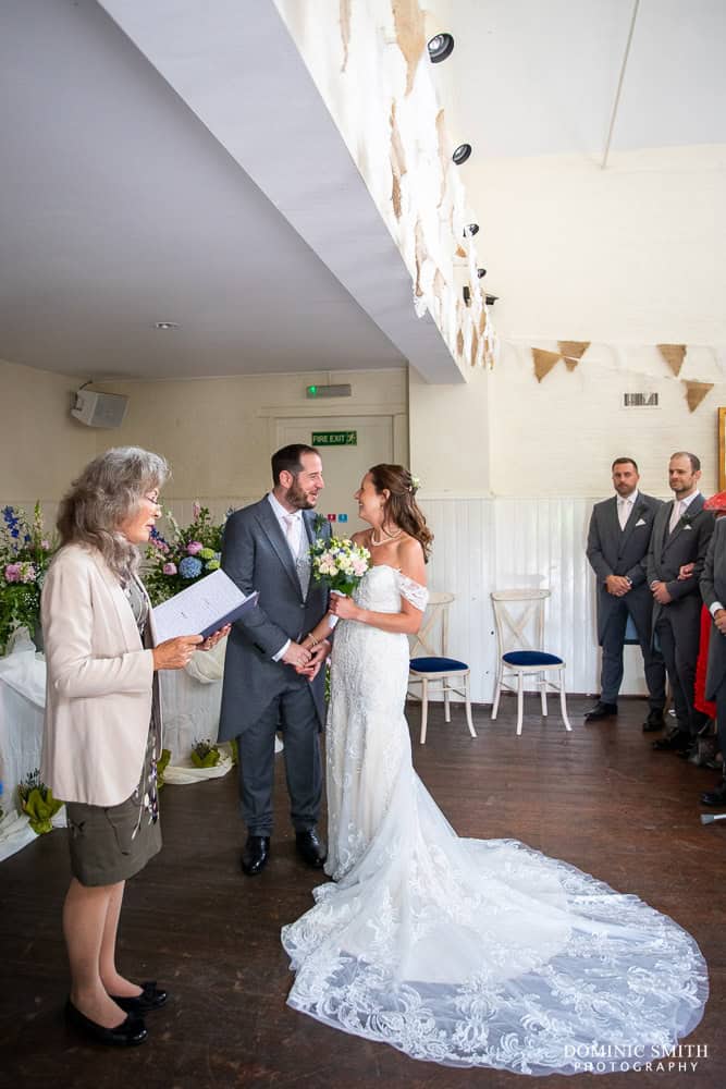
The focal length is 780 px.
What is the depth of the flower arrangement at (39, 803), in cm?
385.4
